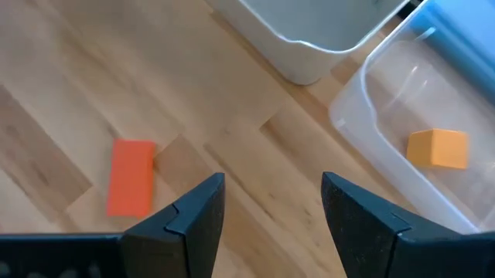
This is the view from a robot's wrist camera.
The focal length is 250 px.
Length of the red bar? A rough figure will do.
Around 0.06 m
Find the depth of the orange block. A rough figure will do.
Around 0.20 m
